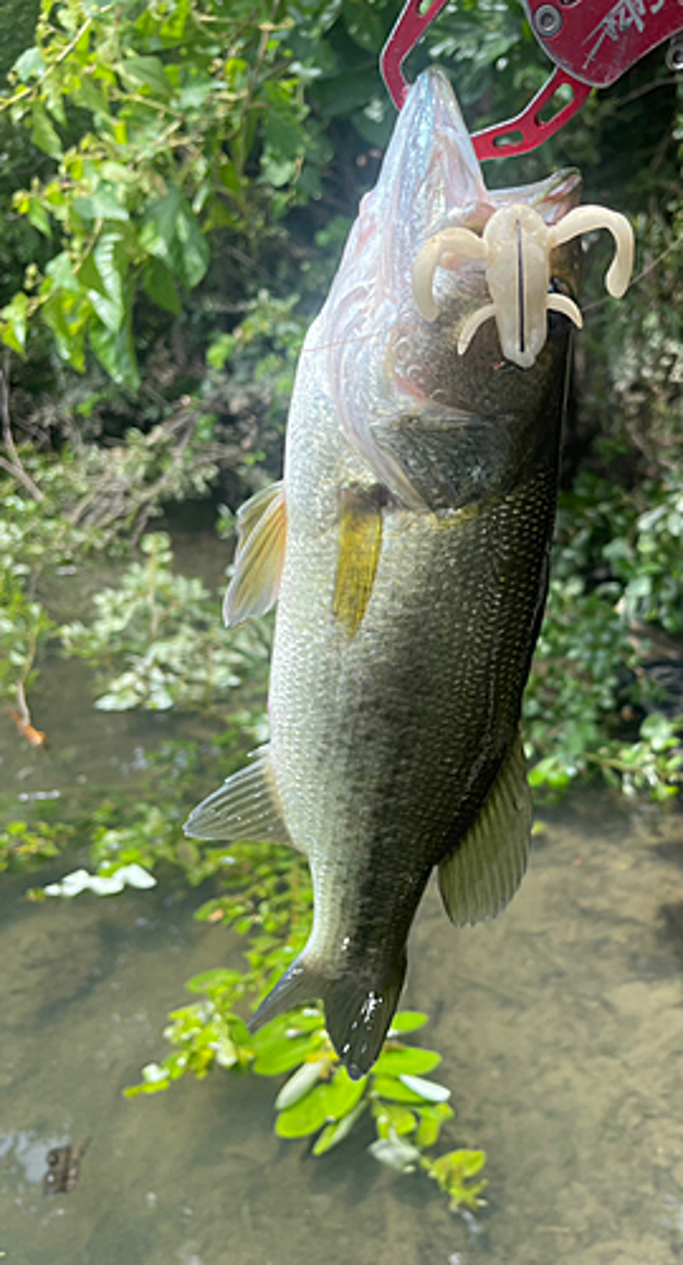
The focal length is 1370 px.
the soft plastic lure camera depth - 18.2 in
